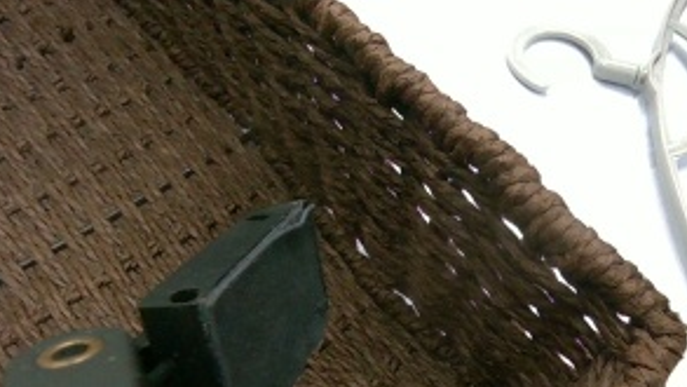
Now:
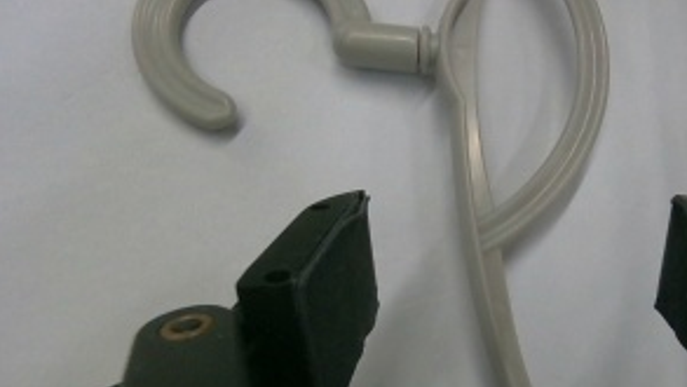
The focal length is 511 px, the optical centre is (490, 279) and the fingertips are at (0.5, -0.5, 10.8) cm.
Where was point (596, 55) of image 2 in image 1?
out of view
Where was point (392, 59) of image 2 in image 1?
[622, 77]
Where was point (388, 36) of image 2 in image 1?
[623, 64]
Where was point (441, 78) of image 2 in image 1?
[646, 87]
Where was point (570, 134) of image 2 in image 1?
out of view
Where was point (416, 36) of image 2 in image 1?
[637, 66]
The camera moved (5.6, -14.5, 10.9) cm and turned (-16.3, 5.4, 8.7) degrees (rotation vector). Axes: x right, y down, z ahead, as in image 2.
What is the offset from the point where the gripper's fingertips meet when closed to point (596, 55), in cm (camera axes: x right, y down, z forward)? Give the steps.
In image 1: out of view, so can't triangulate
Depth by eye ≈ 16.4 cm
Right of the camera = (x − centre x) × depth ÷ focal length = (596 − 490) × 16.4 ÷ 511 = 3.4 cm
Down from the camera = (y − centre y) × depth ÷ focal length = (55 − 279) × 16.4 ÷ 511 = -7.2 cm
From the fingertips = (right, down, depth) − fingertips = (3.4, -7.2, 16.4) − (0.5, -0.5, 10.8) = (2.9, -6.7, 5.6) cm
Would closing now pinch that exact spot? no
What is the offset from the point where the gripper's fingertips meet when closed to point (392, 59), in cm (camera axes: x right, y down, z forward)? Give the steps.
In image 1: (622, 77)
Lens distortion: small
With the camera's turn undone = (622, 77) rotated by (16.3, -5.4, -8.7) degrees = (541, -130)
Disparity in y = -130 − 59 = -189 px
Pixels from centre = -130 − 279 = -409 px
Depth = (focal length × move down − pixels from centre × move ahead) ÷ disparity = (511 × (-14.5) − (-409) × 10.9) ÷ (-189) = (-7409.5 − (-4458.1)) ÷ (-189) = -2951.4 ÷ (-189) = 15.6 cm
Right of the camera = (x − centre x) × depth ÷ focal length = (392 − 490) × 15.6 ÷ 511 = -3.0 cm
Down from the camera = (y − centre y) × depth ÷ focal length = (59 − 279) × 15.6 ÷ 511 = -6.7 cm
From the fingertips = (right, down, depth) − fingertips = (-3.0, -6.7, 15.6) − (0.5, -0.5, 10.8) = (-3.5, -6.2, 4.8) cm
Would closing now pinch that exact spot? no
